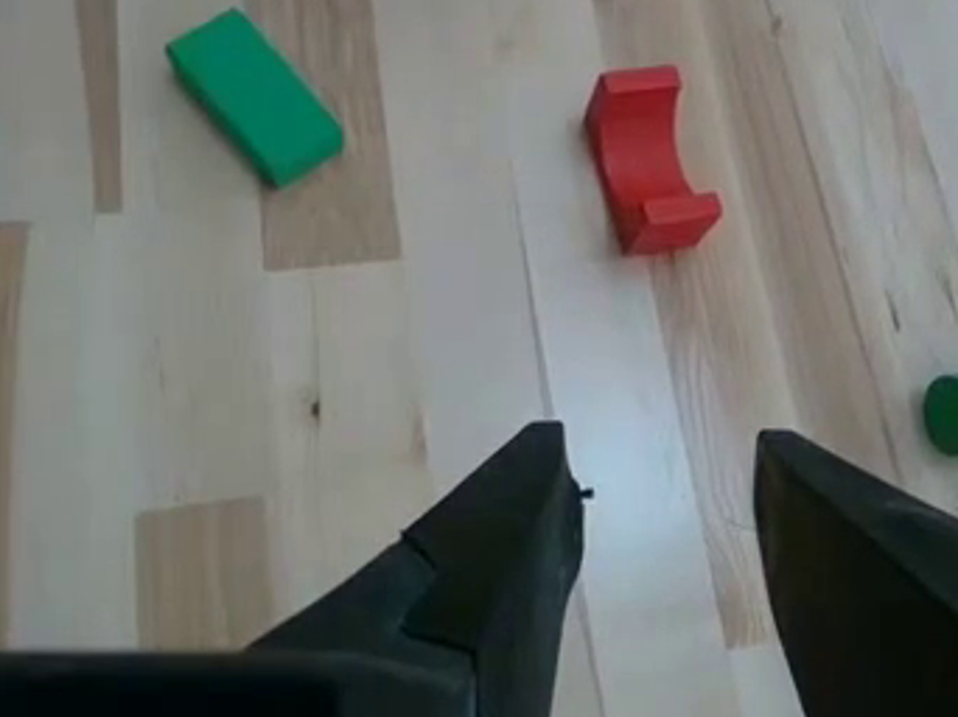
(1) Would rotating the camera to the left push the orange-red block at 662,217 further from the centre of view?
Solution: yes
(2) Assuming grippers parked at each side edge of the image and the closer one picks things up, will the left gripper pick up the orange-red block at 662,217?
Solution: no
